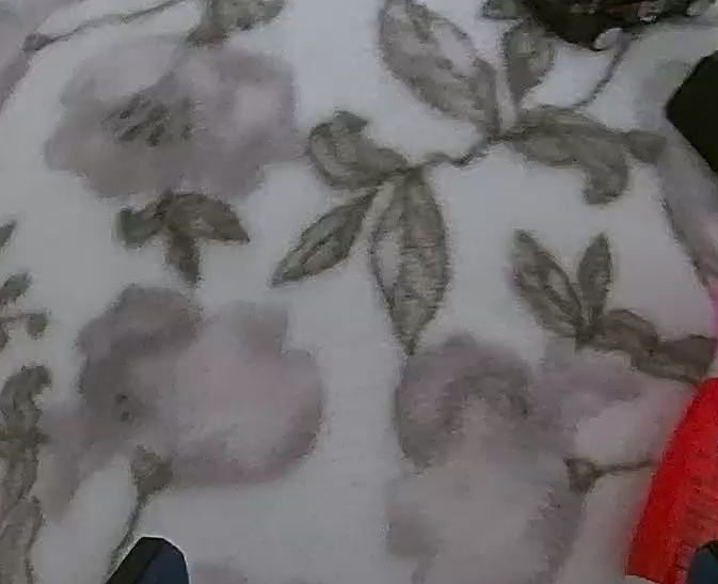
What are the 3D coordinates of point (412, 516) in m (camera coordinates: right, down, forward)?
(0.011, 0.050, 0.139)

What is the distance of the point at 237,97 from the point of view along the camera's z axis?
174 mm

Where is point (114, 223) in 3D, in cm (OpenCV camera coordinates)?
(-6.4, -1.9, 16.3)

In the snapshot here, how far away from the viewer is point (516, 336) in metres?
0.152

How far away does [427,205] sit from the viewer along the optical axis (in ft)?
0.535

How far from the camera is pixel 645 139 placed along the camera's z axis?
0.170 m

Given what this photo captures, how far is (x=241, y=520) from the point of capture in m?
0.139

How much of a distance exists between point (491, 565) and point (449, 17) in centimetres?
15.1

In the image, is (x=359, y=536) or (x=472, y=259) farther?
(x=472, y=259)

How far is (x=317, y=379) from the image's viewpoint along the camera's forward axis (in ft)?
0.489

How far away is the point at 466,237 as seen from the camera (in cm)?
16.0

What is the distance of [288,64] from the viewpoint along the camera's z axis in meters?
0.178

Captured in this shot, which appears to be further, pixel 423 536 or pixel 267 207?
pixel 267 207

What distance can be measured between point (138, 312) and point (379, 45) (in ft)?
0.323

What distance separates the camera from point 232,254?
0.159m

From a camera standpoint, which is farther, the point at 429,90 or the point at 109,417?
the point at 429,90

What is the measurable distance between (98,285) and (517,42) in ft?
0.441

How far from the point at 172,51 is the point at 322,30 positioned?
1.75 inches

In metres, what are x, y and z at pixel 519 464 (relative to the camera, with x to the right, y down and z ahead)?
(0.036, 0.039, 0.142)

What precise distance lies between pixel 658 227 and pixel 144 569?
0.146 meters

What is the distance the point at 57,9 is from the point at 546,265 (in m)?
0.176
